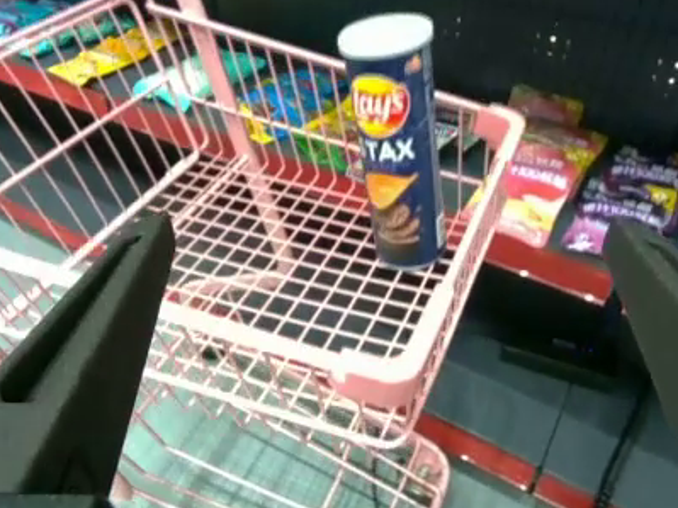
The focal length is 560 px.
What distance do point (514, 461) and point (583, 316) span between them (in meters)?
0.275

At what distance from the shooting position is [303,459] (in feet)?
3.163

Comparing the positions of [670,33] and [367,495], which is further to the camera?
[367,495]

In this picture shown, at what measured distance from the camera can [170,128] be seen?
93.1 cm

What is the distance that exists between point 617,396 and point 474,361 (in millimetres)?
243

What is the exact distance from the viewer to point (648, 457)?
2.817 ft

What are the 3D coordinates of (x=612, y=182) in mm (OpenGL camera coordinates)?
(372, 96, -737)

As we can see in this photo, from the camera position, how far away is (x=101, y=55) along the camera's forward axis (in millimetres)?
1063

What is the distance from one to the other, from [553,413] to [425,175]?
639 millimetres

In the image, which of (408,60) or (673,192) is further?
(673,192)

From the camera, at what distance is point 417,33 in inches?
15.68

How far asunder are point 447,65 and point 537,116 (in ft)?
0.555

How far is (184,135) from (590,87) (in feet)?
2.089

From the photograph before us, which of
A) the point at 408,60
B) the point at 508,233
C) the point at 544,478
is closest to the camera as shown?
the point at 408,60

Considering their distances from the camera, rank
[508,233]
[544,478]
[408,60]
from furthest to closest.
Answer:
[544,478] > [508,233] > [408,60]

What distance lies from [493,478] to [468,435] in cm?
8.7

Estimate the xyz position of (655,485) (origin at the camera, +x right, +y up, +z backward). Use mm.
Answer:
(492, -359, -835)

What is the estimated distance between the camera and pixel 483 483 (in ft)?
3.043

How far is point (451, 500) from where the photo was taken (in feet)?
3.002

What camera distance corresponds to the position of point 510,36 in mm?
827

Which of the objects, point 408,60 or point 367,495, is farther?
point 367,495

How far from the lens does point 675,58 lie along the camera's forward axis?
72.9cm

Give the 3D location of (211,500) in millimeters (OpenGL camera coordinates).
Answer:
(-208, -407, -909)
